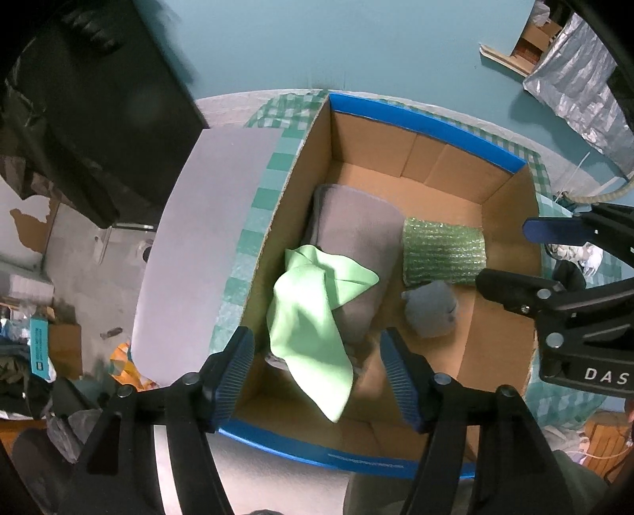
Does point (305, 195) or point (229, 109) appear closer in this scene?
point (305, 195)

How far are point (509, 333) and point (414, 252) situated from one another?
13.7cm

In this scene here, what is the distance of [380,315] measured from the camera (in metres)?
0.252

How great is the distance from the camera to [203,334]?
0.257 meters

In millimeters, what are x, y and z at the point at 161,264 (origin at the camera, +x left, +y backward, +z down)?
(207, -279, -3)

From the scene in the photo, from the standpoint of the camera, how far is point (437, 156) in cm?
22.7

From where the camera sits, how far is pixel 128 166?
0.529 m

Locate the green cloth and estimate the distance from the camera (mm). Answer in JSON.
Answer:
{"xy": [313, 317], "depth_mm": 172}

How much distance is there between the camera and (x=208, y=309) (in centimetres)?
26.4

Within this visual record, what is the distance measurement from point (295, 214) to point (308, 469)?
0.946 feet

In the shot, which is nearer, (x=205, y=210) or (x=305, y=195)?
(x=305, y=195)

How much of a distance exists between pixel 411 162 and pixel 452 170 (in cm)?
5.2

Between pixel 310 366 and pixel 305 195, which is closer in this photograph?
pixel 310 366

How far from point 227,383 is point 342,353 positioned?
0.376 ft

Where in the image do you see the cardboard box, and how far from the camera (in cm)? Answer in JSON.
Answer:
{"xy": [428, 166], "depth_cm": 25.1}

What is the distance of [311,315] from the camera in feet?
0.564

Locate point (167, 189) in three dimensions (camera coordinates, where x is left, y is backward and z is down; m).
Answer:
(0.556, -0.754, -0.287)

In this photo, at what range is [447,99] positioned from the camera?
612 millimetres

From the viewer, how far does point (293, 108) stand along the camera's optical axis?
0.724m
